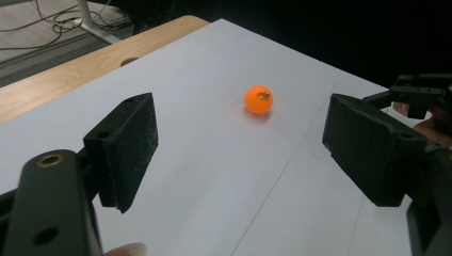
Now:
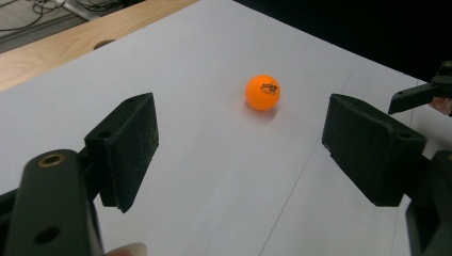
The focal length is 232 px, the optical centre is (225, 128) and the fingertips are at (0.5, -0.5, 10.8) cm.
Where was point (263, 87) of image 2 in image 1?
[258, 95]
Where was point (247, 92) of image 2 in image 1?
[246, 99]
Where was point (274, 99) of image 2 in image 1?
[268, 105]
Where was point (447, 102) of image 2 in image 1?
[403, 106]
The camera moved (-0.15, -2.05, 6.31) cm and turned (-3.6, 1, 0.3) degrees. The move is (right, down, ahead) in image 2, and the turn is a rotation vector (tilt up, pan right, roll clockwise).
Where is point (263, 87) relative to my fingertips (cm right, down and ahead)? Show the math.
In image 1: (258, 95)
Lens distortion: small
With the camera's turn undone = (258, 95) rotated by (3.6, -1, -0.3) degrees = (254, 80)
Shift in x = 254 - 263 = -9 px, too small to triangulate
Depth ≈ 24.8 cm
Right of the camera = (x - centre x) · depth / focal length = (263 - 225) · 24.8 / 232 = 4.1 cm
Down from the camera = (y - centre y) · depth / focal length = (87 - 128) · 24.8 / 232 = -4.4 cm
From the fingertips = (right, down, depth) - fingertips = (4.1, -4.4, 24.8) - (0.5, -0.5, 10.8) = (3.6, -3.9, 14.0) cm
Is that point where the fingertips would close? no
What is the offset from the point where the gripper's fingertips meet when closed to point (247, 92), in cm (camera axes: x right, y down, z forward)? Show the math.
In image 1: (246, 99)
Lens distortion: small
With the camera's turn undone = (246, 99) rotated by (3.6, -1, -0.3) degrees = (242, 84)
Shift in y = 84 - 92 = -8 px, too small to triangulate
Depth ≈ 26.0 cm
Right of the camera = (x - centre x) · depth / focal length = (247 - 225) · 26.0 / 232 = 2.5 cm
Down from the camera = (y - centre y) · depth / focal length = (92 - 128) · 26.0 / 232 = -4.0 cm
From the fingertips = (right, down, depth) - fingertips = (2.5, -4.0, 26.0) - (0.5, -0.5, 10.8) = (2.0, -3.5, 15.2) cm
Is that point where the fingertips would close? no
